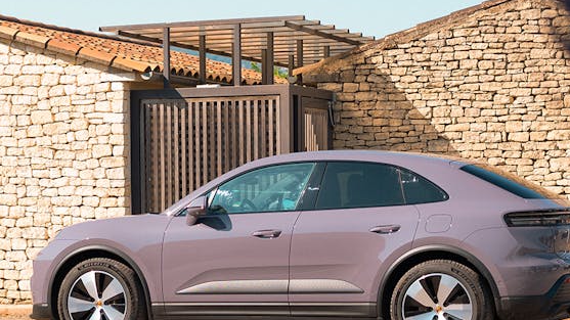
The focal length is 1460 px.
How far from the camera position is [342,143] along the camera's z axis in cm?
1804

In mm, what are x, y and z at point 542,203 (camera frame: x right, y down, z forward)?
(1960, 337, 11192)

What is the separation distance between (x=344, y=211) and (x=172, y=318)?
172cm

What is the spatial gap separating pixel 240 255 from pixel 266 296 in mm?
404

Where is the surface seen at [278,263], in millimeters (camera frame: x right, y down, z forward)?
(-49, 817, 11522)

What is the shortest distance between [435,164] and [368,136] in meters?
6.40

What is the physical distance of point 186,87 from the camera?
1735 cm

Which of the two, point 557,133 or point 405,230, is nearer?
point 405,230

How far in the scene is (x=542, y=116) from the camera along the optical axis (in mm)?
17344

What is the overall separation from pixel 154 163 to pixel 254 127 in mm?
1234

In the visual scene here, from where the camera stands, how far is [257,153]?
16535mm

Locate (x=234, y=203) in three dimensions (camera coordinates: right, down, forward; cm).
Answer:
(-41, 36, 1198)

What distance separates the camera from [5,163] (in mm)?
16992

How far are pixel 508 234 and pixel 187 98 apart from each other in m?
6.50

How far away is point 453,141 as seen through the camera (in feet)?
57.9

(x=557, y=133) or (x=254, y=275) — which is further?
(x=557, y=133)

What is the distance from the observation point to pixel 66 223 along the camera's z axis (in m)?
16.7

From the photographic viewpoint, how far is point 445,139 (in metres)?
17.7

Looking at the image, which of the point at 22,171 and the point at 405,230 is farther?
the point at 22,171

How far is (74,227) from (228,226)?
152 centimetres

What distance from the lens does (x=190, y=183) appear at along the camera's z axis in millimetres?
16631
